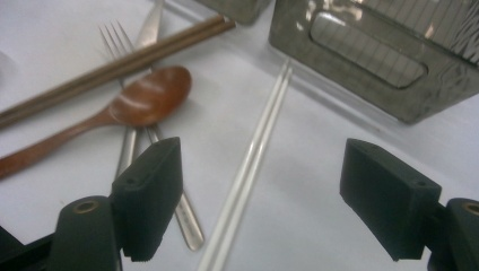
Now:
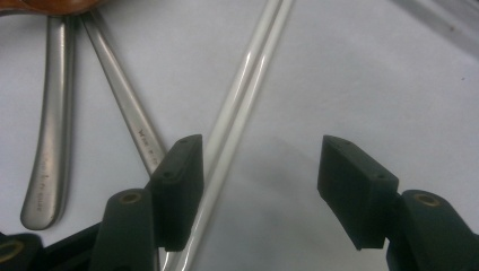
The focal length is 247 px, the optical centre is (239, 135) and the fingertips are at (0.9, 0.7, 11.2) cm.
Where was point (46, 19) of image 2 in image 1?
[125, 128]
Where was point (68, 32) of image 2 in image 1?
[137, 135]
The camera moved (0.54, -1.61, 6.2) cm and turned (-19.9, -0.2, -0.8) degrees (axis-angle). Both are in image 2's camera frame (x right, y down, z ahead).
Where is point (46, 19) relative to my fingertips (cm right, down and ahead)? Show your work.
Same point in image 1: (125, 128)
Lens distortion: small
Without the rotation = (125, 128) rotated by (19.9, 0.2, 0.8) degrees = (118, 36)
Shift in x = 118 − 46 = 72 px
Pixels from centre = 118 − 239 = -121 px
Depth = (focal length × move right − pixels from centre × move ahead) / shift = (247 × 0.54 − (-121) × 6.2) / 72 = (133.38 − (-750.2)) / 72 = 883.58 / 72 = 12.3 cm
Right of the camera ≈ -9.7 cm
Down from the camera ≈ -5.9 cm
Offset = (right, down, depth) − fingertips = (-9.7, -5.9, 12.3) − (0.9, 0.7, 11.2) = (-10.6, -6.6, 1.1) cm
Would the fingertips close on that exact spot? no
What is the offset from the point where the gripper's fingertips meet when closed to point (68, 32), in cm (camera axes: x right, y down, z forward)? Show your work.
Same point in image 1: (137, 135)
Lens distortion: small
Without the rotation = (137, 135) rotated by (19.9, 0.2, 0.8) degrees = (132, 44)
Shift in x = 132 − 68 = 64 px
Pixels from centre = 132 − 239 = -107 px
Depth = (focal length × move right − pixels from centre × move ahead) / shift = (247 × 0.54 − (-107) × 6.2) / 64 = (133.38 − (-663.4)) / 64 = 796.78 / 64 = 12.4 cm
Right of the camera ≈ -8.7 cm
Down from the camera ≈ -5.3 cm
Offset = (right, down, depth) − fingertips = (-8.7, -5.3, 12.4) − (0.9, 0.7, 11.2) = (-9.6, -6.0, 1.2) cm
Would the fingertips close on that exact spot? no
